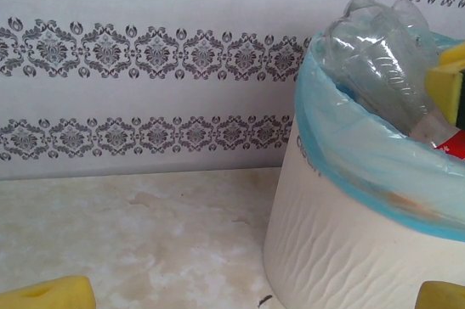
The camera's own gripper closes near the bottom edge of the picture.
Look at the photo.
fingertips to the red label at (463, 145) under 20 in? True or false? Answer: True
